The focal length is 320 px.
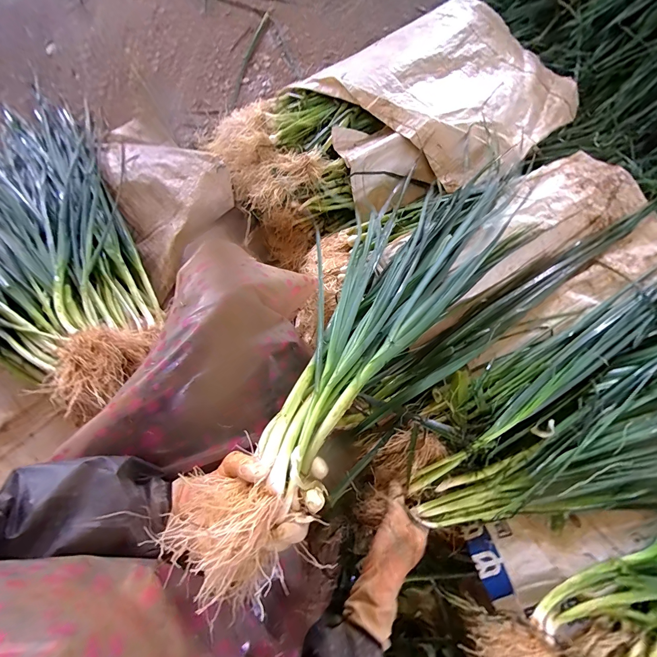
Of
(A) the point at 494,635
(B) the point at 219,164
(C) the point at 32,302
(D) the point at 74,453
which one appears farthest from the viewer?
(B) the point at 219,164

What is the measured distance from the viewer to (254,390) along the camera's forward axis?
1.349 feet

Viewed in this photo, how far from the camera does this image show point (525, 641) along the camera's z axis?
383 mm

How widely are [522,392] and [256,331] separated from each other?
0.406 m

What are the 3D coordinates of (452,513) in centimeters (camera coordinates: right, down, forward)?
(17.5, 26.0, 45.4)

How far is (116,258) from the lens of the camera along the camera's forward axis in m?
0.686

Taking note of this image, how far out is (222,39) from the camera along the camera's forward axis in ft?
3.081

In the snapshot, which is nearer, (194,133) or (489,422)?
(489,422)

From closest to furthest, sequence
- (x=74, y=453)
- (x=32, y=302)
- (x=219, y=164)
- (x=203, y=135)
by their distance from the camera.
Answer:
(x=74, y=453), (x=32, y=302), (x=219, y=164), (x=203, y=135)

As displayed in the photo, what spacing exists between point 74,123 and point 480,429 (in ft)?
4.005

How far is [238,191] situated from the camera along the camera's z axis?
2.473ft

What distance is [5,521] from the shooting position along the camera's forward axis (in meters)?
0.271

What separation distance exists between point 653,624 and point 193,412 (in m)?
0.595

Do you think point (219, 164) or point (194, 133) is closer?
point (219, 164)

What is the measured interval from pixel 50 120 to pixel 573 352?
52.78 inches

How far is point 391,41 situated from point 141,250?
84.2 cm

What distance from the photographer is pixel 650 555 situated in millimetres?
394

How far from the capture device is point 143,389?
356mm

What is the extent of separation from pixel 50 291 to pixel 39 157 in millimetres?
475

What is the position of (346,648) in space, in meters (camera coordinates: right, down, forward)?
(0.018, 0.333, 0.335)

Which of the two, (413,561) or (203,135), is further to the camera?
(203,135)

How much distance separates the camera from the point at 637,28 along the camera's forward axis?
0.800 metres

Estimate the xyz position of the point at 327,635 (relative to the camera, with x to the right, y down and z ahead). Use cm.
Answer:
(-0.1, 32.3, 33.9)
